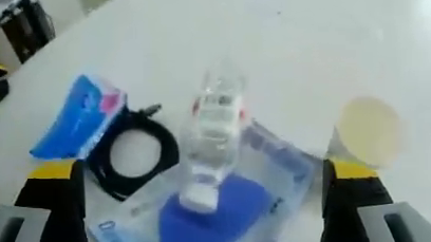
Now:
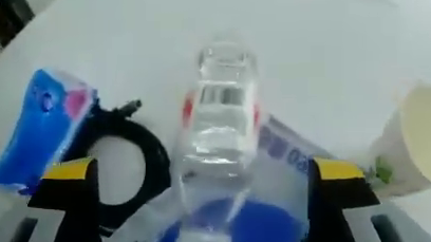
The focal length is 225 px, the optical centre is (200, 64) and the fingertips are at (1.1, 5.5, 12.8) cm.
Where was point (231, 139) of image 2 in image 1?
[221, 128]
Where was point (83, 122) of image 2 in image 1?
[115, 118]
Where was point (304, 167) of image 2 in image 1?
[276, 156]
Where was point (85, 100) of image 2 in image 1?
[117, 102]
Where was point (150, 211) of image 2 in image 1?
[161, 180]
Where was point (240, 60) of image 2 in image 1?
[234, 79]
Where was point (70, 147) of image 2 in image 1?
[103, 135]
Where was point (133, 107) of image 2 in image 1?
[154, 109]
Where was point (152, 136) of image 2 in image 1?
[167, 131]
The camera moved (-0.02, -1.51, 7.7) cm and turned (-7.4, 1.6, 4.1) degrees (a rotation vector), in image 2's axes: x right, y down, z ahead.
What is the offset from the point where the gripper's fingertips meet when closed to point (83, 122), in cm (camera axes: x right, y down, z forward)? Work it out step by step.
Same point in image 1: (115, 118)
Lens distortion: too large to triangulate
Estimated depth ≈ 17.7 cm
Right of the camera ≈ -10.5 cm
Down from the camera ≈ 5.1 cm
Offset = (right, down, depth) − fingertips = (-10.5, 5.1, 17.7) − (1.1, 5.5, 12.8) = (-11.6, -0.4, 4.9) cm
If I closed now, would that point be between the fingertips? no
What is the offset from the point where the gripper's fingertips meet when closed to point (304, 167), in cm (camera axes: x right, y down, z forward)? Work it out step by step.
Same point in image 1: (276, 156)
Lens distortion: too large to triangulate
Estimated depth ≈ 13.6 cm
Right of the camera ≈ 7.4 cm
Down from the camera ≈ 7.4 cm
Offset = (right, down, depth) − fingertips = (7.4, 7.4, 13.6) − (1.1, 5.5, 12.8) = (6.3, 1.9, 0.8) cm
If I closed now, would that point be between the fingertips? no
